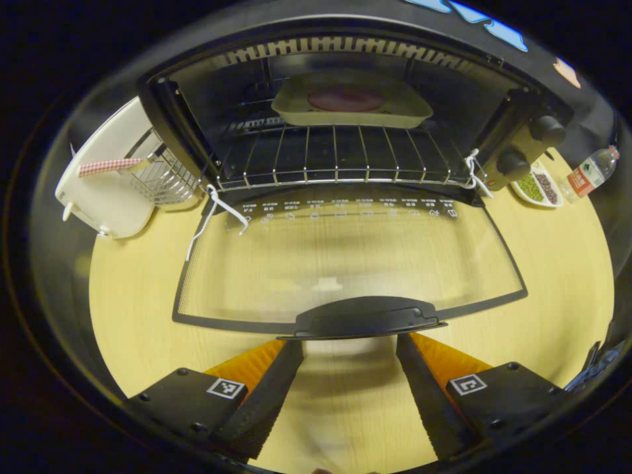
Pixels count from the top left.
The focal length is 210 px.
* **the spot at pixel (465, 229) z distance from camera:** 18 centimeters.
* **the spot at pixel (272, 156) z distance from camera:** 20 centimeters.
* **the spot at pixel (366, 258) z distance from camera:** 18 centimeters.
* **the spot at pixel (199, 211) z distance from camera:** 22 centimeters.
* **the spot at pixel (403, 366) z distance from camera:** 11 centimeters.
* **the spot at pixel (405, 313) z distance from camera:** 11 centimeters.
